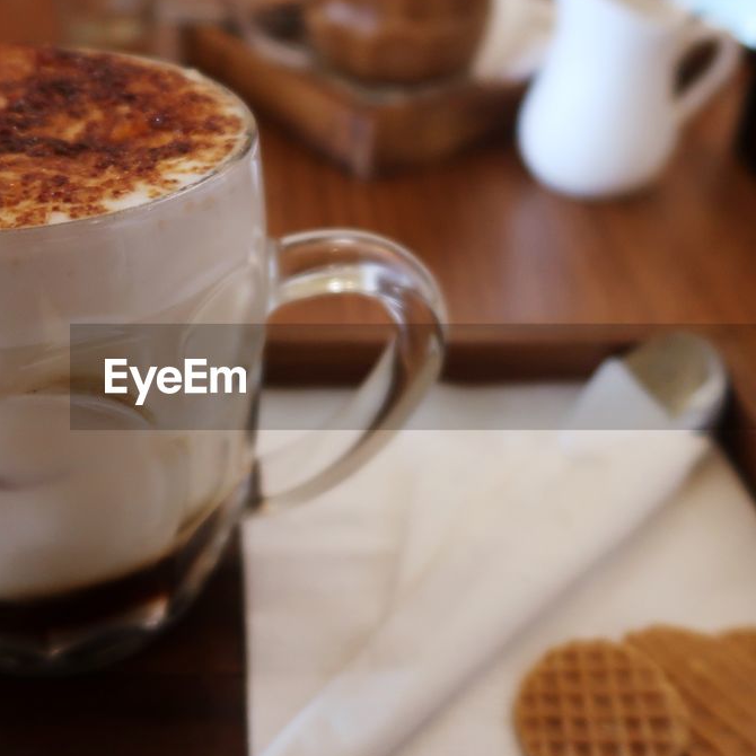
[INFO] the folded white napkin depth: 23.9 cm
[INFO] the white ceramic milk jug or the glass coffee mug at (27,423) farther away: The white ceramic milk jug
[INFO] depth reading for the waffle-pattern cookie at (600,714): 21.7 cm
